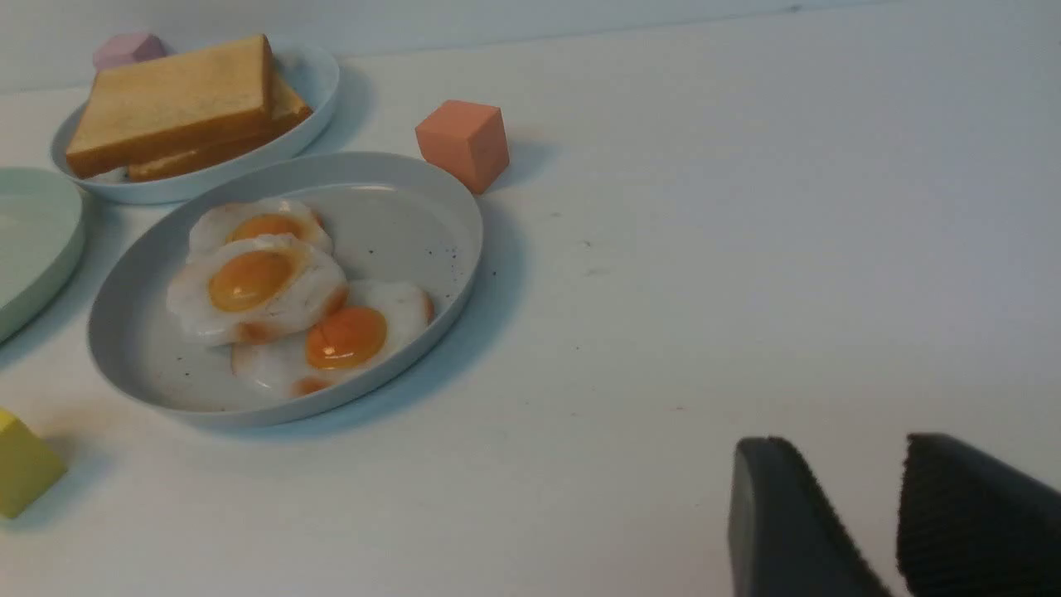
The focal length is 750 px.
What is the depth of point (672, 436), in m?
0.289
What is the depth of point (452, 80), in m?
0.538
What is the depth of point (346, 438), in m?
0.311
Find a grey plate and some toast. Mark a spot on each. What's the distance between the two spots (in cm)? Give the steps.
Grey plate: pixel (399, 210), depth ≈ 41.9 cm
Toast: pixel (182, 102), depth ≈ 48.0 cm
Gap in the image plane ≈ 16.8 cm
Depth gap = 48.0 − 41.9 = 6.1 cm
Total distance = √(gap in the image plane² + depth gap²) = √(16.8² + 6.1²) = 17.9 cm
